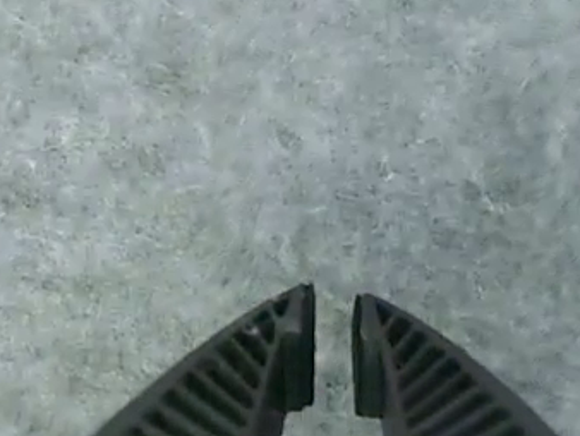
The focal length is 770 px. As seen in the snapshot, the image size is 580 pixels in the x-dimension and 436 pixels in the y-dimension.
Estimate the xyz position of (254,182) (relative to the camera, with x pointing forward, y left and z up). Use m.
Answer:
(0.223, 0.010, 0.010)

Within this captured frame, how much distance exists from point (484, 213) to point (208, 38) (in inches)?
3.85

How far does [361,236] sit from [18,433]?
0.099 m

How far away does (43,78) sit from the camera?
23.0cm

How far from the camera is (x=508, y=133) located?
9.07 inches

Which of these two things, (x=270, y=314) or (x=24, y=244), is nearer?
(x=270, y=314)

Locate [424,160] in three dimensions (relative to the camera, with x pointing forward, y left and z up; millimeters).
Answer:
(227, -40, 17)

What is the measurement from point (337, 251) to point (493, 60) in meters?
0.080

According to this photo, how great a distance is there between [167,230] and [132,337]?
3.0cm

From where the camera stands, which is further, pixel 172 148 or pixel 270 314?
pixel 172 148

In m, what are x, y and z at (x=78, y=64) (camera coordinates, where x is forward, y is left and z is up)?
(0.232, 0.060, 0.044)

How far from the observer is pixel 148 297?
213 mm

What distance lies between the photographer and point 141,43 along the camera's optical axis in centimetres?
23.4

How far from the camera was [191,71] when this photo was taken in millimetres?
233

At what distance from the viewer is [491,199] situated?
0.735 feet

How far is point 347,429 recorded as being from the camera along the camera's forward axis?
0.204 m

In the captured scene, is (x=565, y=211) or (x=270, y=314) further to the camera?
(x=565, y=211)

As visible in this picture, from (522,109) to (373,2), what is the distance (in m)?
0.058

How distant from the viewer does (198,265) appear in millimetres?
216

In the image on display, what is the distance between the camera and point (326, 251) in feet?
0.715

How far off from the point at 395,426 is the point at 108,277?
0.418 ft
